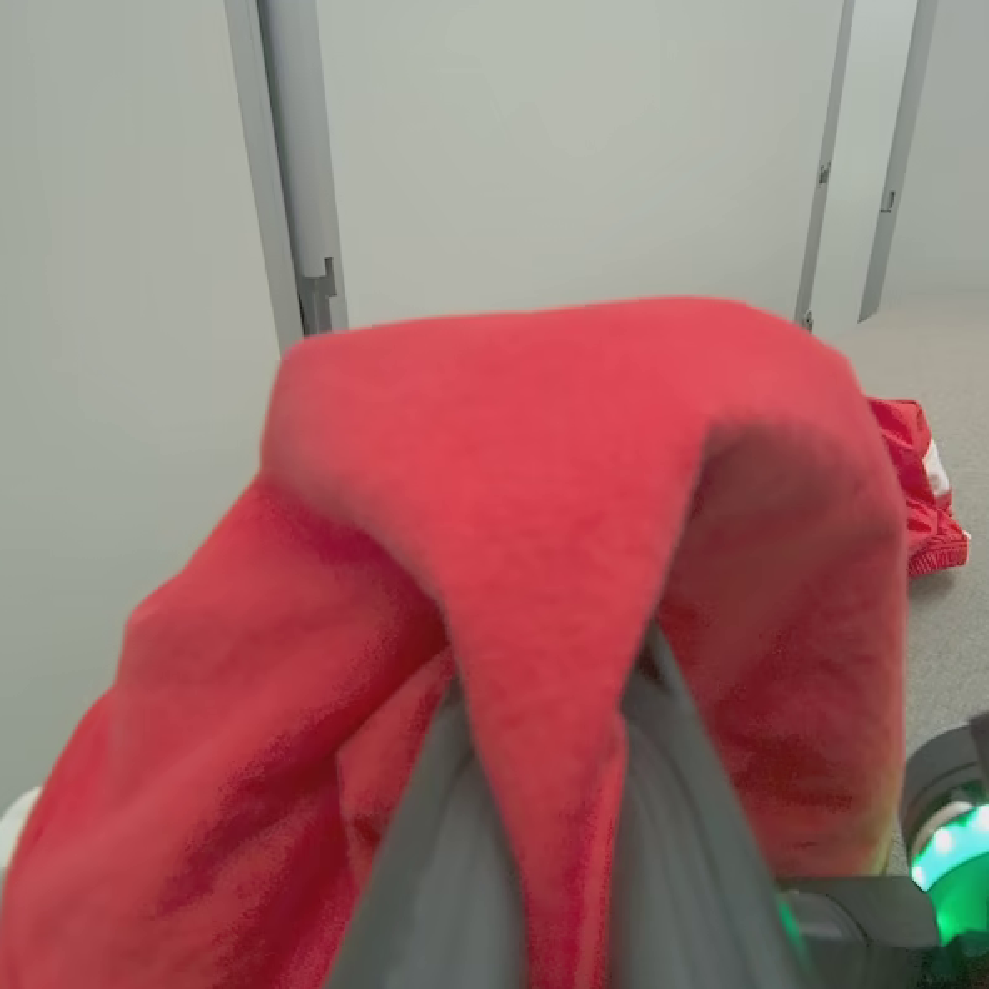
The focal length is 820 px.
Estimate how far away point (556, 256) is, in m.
0.95
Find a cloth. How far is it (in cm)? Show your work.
Location: (938, 552)
Opposite edges: (902, 400), (942, 569)
Size in pixels = √((942 - 902)² + (569 - 400)²) = 174 px
Actual size ≈ 10.5 cm
Distance from the camera = focal length · actual size / size in pixels = 820 · 10.5 / 174 = 49.5 cm
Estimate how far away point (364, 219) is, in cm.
72.4
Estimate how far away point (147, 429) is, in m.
0.63
